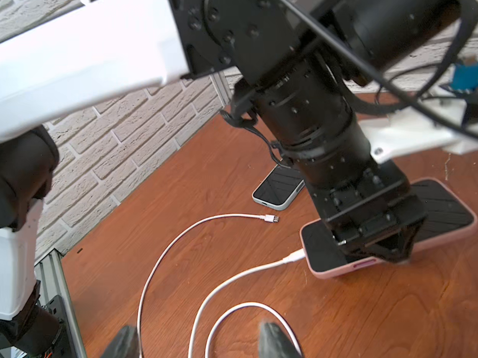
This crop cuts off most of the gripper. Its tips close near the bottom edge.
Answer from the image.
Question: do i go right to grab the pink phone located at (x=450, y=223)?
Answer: Yes

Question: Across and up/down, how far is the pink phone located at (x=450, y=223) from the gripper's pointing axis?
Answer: Right 23.3 centimetres, then down 4.5 centimetres

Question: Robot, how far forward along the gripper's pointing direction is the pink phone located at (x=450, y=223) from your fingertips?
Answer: 14.6 centimetres

